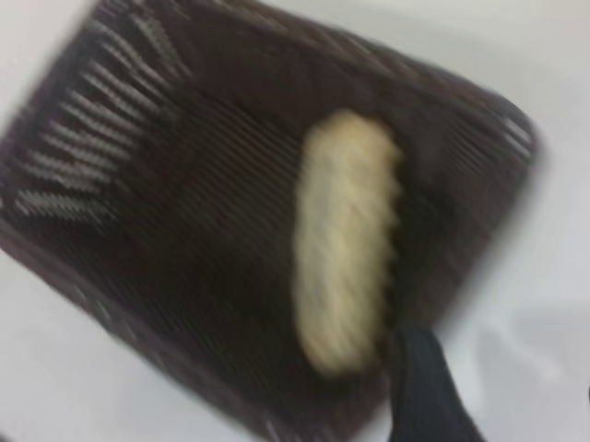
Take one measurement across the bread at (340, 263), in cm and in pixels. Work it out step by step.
Actual span ~ 15.0 cm
Opposite edges: (331, 375), (354, 113)
Span in the image = sqrt((354 - 331)**2 + (375 - 113)**2) = 263 px
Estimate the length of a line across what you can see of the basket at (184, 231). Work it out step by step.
Actual span ~ 19.3 cm
Opposite edges: (138, 351), (350, 34)
Span in the image = sqrt((350 - 138)**2 + (351 - 34)**2) = 381 px
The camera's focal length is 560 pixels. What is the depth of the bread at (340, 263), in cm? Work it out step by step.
Distance from the camera = focal length * actual span / span in the image = 560 * 15.0 / 263 = 31.9 cm
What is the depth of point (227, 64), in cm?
38.1
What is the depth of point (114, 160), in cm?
41.8
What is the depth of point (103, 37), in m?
0.36
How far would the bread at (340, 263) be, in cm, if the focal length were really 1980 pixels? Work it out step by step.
Distance from the camera = focal length * actual span / span in the image = 1980 * 15.0 / 263 = 112.9 cm
